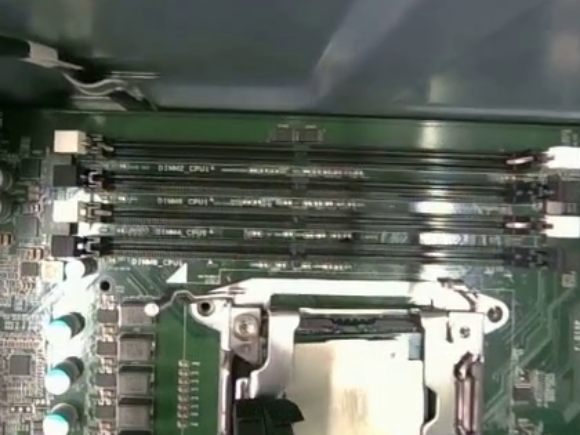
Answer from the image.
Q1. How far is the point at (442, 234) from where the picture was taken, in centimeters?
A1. 18.3 cm

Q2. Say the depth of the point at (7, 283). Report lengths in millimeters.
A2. 165 mm

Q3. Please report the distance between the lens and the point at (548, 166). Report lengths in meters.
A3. 0.174 m

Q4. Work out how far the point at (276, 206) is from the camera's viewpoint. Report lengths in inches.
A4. 6.9 in

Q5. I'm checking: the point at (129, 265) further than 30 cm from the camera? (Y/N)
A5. N

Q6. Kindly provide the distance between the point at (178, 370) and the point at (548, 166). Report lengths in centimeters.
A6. 13.0 cm

